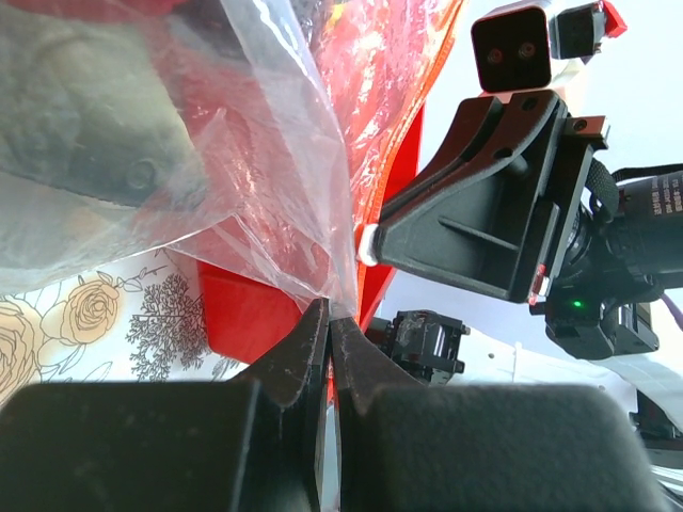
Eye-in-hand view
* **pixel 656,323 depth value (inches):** 12.2
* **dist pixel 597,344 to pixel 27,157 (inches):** 13.3
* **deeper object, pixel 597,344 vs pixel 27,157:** pixel 597,344
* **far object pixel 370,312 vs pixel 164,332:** pixel 370,312
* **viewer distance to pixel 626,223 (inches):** 9.3
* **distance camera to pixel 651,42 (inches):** 23.5
